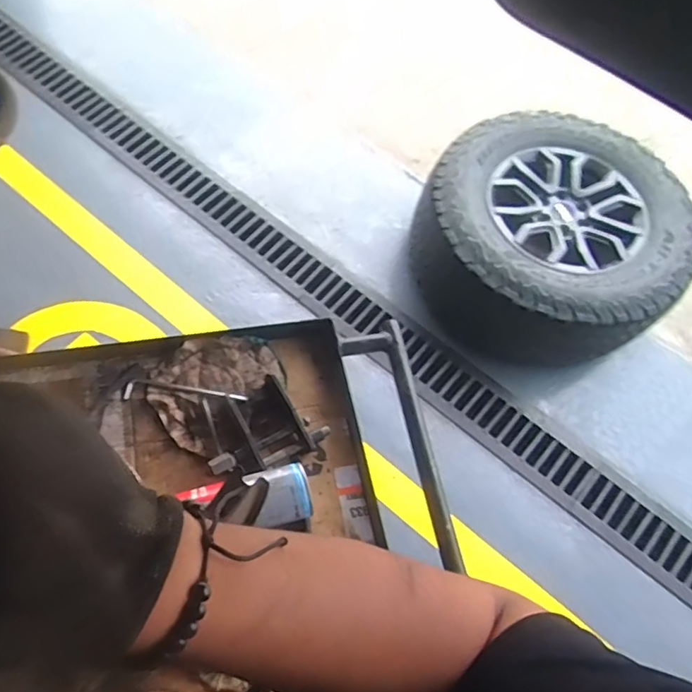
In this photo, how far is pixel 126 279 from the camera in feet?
5.689

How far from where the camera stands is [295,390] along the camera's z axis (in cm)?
75.4

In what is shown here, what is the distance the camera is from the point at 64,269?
171.6 centimetres

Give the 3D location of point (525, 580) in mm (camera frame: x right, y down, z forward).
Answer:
(460, 609, 1444)

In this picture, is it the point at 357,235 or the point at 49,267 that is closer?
the point at 49,267

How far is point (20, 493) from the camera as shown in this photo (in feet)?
0.480

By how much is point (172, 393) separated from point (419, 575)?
0.496m

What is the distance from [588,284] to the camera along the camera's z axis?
1600 mm

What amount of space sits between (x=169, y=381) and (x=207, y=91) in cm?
169.9

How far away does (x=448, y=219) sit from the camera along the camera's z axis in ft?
5.516

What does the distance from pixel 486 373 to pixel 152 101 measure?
61.93 inches

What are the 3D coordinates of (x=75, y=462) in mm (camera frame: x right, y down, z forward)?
(-88, 37, 167)

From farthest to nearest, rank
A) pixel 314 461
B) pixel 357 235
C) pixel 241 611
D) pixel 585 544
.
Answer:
1. pixel 357 235
2. pixel 585 544
3. pixel 314 461
4. pixel 241 611

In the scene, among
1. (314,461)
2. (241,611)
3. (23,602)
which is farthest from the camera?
(314,461)

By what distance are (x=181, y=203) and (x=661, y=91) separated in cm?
176.6

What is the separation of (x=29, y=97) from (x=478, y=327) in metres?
1.777

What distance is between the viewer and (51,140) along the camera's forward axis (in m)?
1.986

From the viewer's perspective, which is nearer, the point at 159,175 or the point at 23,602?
the point at 23,602

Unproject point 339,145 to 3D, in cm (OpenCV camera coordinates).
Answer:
(-3.9, -70.7, 214.8)

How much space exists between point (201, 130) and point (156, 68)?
0.853 feet

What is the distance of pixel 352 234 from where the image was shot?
1982mm

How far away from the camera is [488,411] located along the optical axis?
1695 mm

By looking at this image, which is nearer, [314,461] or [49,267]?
[314,461]
